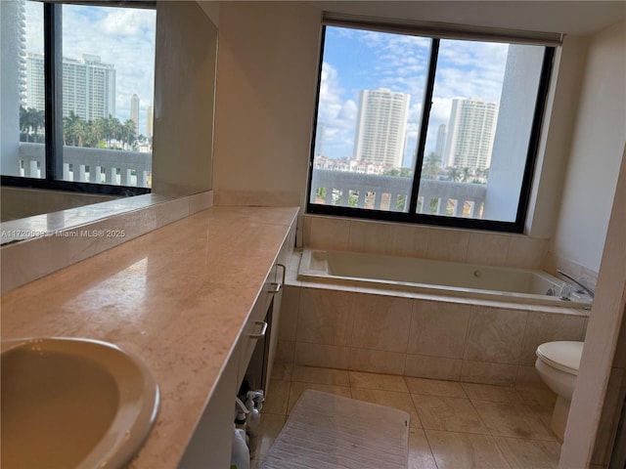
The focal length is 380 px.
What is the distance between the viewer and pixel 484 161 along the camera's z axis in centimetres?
313

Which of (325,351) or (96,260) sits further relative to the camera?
(325,351)

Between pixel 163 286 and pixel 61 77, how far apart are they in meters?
0.81

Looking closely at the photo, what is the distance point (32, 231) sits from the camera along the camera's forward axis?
0.90 m

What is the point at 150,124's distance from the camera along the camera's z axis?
1.67 m

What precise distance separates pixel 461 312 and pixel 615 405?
1.09 m

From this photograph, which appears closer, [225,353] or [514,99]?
[225,353]

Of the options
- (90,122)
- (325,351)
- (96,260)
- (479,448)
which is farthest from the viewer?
(325,351)

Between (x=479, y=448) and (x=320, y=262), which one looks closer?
(x=479, y=448)

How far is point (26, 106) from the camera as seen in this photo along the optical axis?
1.08m

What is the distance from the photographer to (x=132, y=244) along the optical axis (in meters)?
1.30

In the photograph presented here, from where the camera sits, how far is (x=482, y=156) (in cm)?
312

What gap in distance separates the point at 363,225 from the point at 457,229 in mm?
767

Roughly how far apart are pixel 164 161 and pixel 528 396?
7.80ft

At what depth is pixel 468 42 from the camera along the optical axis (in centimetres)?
292

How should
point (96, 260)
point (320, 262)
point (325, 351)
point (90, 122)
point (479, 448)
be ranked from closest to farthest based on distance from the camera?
point (96, 260), point (90, 122), point (479, 448), point (325, 351), point (320, 262)

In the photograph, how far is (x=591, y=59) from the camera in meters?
2.73

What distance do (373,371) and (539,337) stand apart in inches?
39.4

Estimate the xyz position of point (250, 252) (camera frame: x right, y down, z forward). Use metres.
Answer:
(-0.22, 0.06, 1.33)

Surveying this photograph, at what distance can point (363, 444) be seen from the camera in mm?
1670

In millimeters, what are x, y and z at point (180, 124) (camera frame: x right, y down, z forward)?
(-705, -585, 2002)

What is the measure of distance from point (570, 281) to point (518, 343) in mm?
794

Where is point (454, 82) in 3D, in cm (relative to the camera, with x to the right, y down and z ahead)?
(112, -121, 298)
